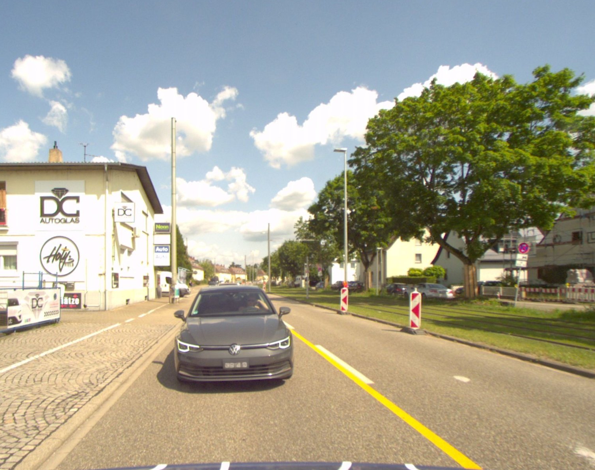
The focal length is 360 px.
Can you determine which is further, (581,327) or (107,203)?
(107,203)

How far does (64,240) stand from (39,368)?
41.2 feet

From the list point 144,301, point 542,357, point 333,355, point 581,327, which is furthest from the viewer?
point 144,301

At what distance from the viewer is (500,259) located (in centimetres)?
4646

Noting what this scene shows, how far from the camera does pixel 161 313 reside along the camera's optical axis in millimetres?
16663

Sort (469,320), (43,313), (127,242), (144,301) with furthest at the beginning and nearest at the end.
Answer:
(144,301) > (127,242) > (469,320) > (43,313)

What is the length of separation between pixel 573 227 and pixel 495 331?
28.6m

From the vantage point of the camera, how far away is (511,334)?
1219cm

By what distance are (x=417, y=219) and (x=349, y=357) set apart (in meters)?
20.4

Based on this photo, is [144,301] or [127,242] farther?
[144,301]

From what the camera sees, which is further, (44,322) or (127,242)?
(127,242)

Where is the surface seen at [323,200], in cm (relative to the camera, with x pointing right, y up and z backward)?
(236, 364, -4168)

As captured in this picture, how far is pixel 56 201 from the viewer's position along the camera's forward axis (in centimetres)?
1609

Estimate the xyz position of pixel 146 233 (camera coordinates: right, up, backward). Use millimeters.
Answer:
(-10777, 201, -24104)

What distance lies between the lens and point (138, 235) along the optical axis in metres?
20.3

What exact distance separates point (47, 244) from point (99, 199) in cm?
344

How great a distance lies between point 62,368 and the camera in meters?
5.72

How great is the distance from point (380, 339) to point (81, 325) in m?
9.96

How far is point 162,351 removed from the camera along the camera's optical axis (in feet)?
26.0

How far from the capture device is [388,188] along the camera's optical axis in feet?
85.7

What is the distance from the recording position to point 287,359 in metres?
4.88

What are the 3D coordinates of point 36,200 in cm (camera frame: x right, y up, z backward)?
(-1290, 183, -1591)

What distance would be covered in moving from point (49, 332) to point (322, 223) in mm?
32982
